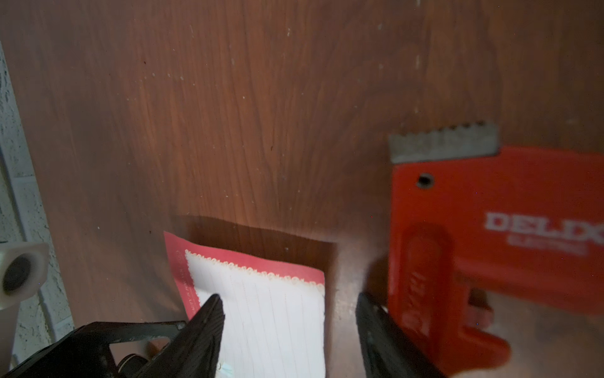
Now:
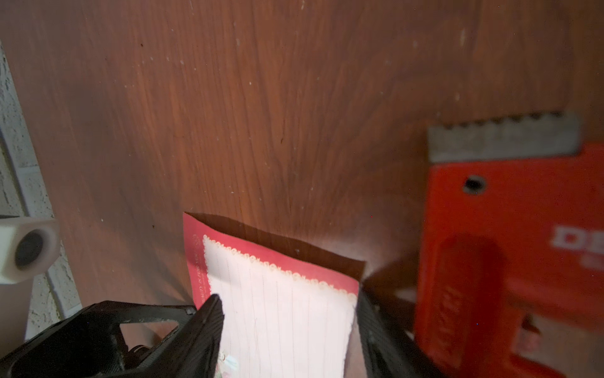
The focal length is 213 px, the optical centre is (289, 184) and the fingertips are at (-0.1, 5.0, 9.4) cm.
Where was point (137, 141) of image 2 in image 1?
[137, 150]
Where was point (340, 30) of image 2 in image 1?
[320, 53]
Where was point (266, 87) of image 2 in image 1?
[258, 101]
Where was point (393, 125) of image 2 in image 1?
[366, 134]
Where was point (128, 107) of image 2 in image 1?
[129, 118]
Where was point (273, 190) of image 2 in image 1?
[264, 193]
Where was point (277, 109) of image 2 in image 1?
[267, 120]
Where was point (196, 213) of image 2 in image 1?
[192, 217]
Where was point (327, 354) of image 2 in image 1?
[308, 344]
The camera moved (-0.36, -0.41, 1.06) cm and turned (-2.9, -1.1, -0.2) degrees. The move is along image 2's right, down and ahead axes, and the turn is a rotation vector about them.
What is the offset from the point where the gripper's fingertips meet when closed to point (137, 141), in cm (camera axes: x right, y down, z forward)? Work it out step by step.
Match in image 1: (137, 150)
Lens distortion: small
Without the rotation = (137, 150) rotated by (2.9, 1.1, 0.2) degrees = (142, 139)
Parallax in x = 142 - 137 = 5 px, too small to triangulate
Depth by eye ~ 16.9 cm
Right of the camera ~ -12.0 cm
Down from the camera ~ -3.2 cm
Offset = (right, down, depth) - fingertips = (-12.0, -3.2, 16.9) - (-0.1, 5.0, 9.4) = (-11.9, -8.2, 7.5) cm
Between the fingers? no
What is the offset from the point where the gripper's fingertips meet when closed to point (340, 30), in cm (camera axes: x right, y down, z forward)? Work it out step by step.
Match in image 1: (320, 53)
Lens distortion: small
Without the rotation = (320, 53) rotated by (2.9, 1.1, 0.2) degrees = (326, 37)
Parallax in x = 326 - 340 = -14 px
Pixels from centre = 326 - 289 = 37 px
Depth = (focal length * move right - pixels from centre * move ahead) / parallax = (213 * (-0.36) - 37 * 1.06) / (-14) = (-76.68 - 39.22) / (-14) = -115.9 / (-14) = 8.3 cm
Right of the camera ~ 2.0 cm
Down from the camera ~ -5.6 cm
Offset = (right, down, depth) - fingertips = (2.0, -5.6, 8.3) - (-0.1, 5.0, 9.4) = (2.1, -10.6, -1.1) cm
Between the fingers? no
